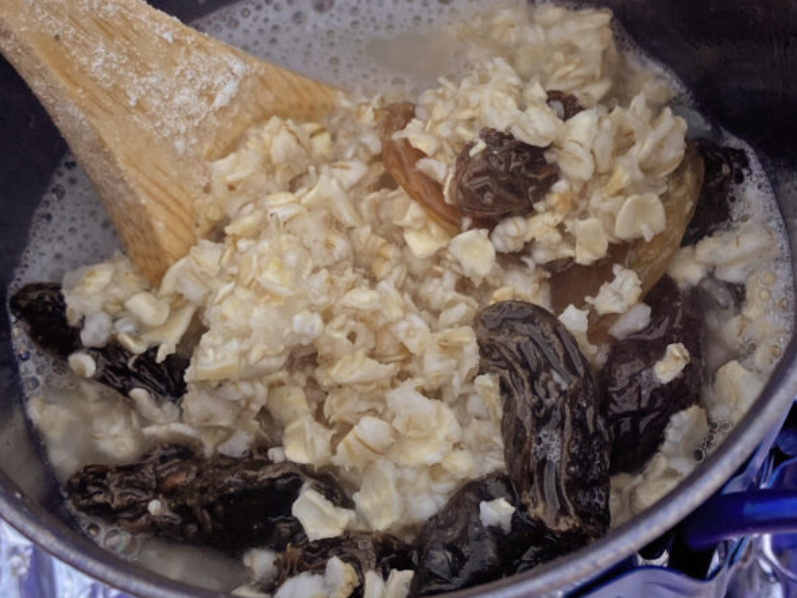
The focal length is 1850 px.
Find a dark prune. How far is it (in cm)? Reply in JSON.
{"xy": [200, 497], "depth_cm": 17.7}
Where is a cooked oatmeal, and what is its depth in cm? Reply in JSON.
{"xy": [411, 297], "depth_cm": 18.8}
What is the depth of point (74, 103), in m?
0.181
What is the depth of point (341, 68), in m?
0.214
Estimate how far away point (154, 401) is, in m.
0.187
